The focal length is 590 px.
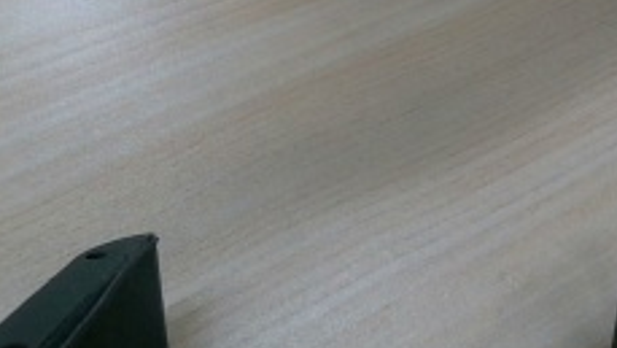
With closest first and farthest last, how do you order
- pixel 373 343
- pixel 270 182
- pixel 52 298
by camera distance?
pixel 52 298
pixel 373 343
pixel 270 182

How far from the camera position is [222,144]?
129mm

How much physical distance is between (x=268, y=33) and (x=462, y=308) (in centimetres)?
8.2

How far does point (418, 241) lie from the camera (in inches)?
4.50

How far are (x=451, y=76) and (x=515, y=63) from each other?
0.017 m

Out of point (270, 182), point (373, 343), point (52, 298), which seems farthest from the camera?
point (270, 182)

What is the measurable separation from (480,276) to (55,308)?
75mm

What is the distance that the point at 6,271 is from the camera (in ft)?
0.374

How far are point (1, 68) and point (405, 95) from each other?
0.310 ft

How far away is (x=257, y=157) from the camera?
12.7 centimetres

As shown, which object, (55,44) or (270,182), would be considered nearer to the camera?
(270,182)

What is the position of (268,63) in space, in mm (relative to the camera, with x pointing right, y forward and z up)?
(-9, 142, 26)

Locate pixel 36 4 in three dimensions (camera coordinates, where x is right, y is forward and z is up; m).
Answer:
(-0.068, 0.156, 0.042)

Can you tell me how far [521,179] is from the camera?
0.398 feet

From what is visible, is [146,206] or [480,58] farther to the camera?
[480,58]

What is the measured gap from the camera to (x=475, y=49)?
0.468 feet

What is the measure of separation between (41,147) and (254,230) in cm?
5.1

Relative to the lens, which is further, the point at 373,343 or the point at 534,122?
the point at 534,122

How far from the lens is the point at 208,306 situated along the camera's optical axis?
0.356 feet

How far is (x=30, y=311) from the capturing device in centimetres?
6.8

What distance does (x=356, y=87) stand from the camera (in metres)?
0.137

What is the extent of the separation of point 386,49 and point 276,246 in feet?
0.191

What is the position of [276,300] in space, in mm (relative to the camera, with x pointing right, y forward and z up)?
(-6, 109, -24)
